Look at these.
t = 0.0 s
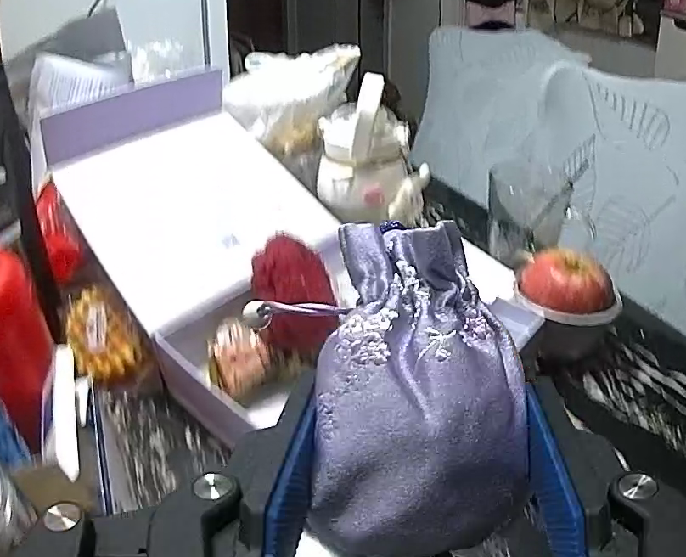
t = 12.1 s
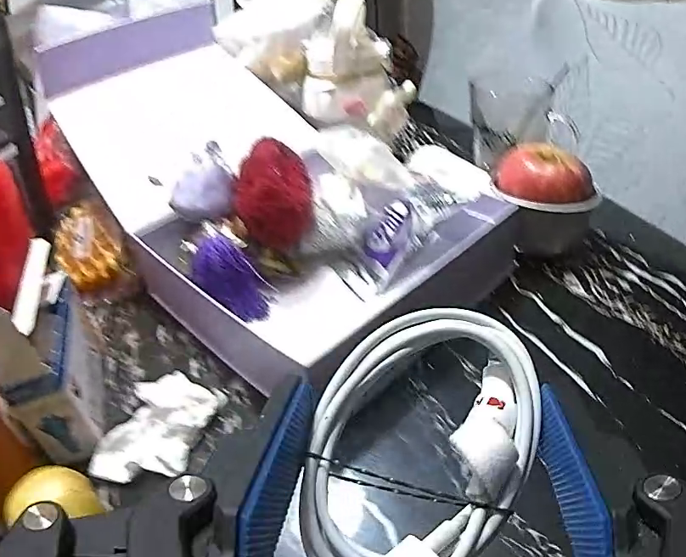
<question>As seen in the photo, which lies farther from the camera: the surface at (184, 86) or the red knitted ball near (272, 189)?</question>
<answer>the surface at (184, 86)</answer>
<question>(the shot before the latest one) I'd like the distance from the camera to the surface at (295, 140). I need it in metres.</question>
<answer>0.610 m</answer>
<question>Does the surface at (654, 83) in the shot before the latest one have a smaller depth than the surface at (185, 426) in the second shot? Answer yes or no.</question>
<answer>no</answer>
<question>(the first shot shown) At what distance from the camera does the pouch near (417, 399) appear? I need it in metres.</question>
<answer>0.098 m</answer>
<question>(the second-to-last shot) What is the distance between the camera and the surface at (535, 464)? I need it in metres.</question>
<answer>0.097 m</answer>
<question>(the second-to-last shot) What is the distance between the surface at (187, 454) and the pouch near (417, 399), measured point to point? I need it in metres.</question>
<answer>0.317 m</answer>
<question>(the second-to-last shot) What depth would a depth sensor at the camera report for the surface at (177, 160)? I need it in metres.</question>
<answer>0.512 m</answer>
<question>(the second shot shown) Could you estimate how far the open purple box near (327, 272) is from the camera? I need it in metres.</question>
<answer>0.427 m</answer>
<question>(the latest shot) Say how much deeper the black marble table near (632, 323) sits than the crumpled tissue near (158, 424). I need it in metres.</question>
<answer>0.045 m</answer>
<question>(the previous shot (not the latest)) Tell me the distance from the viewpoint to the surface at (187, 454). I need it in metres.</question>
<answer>0.364 m</answer>
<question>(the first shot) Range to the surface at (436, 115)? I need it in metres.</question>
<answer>1.097 m</answer>
